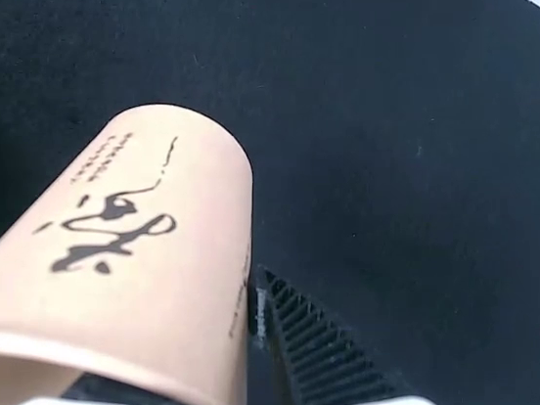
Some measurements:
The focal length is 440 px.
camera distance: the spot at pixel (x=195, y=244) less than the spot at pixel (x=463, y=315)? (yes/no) yes
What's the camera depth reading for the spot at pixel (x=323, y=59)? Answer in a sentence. I'd say 34.2 cm.
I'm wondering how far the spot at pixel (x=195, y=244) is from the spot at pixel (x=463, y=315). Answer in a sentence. The distance is about 30.4 cm.
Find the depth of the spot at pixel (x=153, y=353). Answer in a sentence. It's about 8.5 cm away.
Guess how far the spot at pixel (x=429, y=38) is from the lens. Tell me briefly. 36.4 cm, roughly.
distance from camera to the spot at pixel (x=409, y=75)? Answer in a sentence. Its depth is about 35.7 cm.
